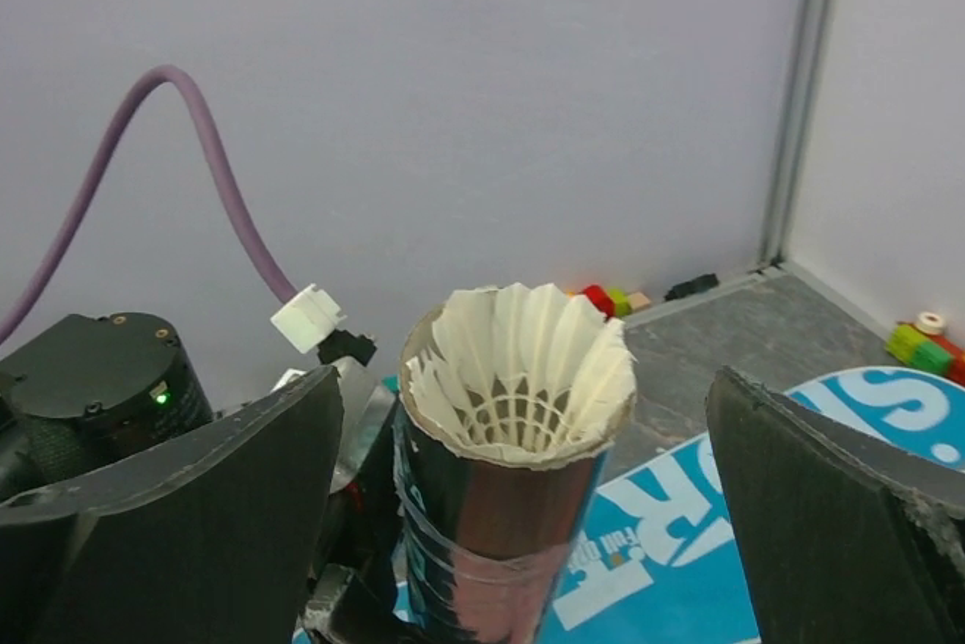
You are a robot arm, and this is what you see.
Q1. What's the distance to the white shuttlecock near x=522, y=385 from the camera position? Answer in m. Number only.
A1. 0.200

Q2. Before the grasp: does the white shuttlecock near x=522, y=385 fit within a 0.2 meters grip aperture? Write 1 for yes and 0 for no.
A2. 1

